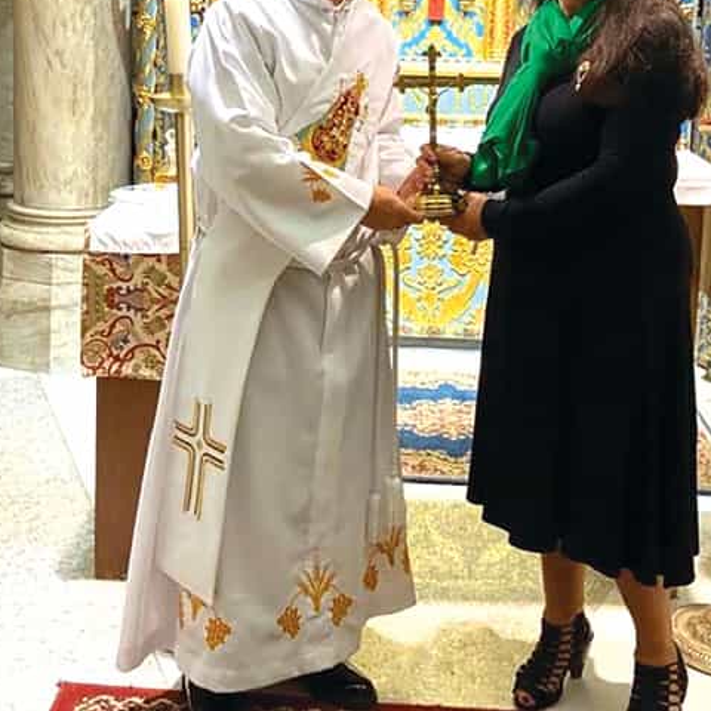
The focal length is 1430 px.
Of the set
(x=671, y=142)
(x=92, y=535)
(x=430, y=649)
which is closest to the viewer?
(x=671, y=142)

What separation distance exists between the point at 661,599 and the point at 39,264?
11.4 ft

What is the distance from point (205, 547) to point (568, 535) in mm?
703

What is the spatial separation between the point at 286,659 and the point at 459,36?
11.4 feet

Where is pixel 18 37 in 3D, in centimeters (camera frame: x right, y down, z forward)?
(-133, -126, 560)

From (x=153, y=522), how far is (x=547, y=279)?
3.04 feet

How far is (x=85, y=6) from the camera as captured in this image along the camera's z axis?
18.2ft

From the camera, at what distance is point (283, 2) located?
105 inches

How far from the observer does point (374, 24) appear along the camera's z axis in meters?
2.77

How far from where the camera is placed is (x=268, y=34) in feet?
8.63

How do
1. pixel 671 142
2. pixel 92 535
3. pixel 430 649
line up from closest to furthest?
1. pixel 671 142
2. pixel 430 649
3. pixel 92 535

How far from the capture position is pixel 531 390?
109 inches

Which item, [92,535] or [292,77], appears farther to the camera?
[92,535]

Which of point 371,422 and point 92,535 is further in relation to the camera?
point 92,535

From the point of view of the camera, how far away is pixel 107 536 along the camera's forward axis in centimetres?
373

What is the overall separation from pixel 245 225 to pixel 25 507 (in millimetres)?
1788

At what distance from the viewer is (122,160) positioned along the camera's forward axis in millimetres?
5821

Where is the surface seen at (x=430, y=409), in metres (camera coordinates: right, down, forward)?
(0.27, 0.19, 5.11)

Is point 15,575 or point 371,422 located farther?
point 15,575

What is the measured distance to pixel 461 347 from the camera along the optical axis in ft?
19.5

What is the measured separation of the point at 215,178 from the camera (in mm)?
2636

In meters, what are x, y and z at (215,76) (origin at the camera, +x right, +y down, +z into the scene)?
(-0.26, -0.51, 2.61)

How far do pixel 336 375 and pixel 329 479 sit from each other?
0.67 feet
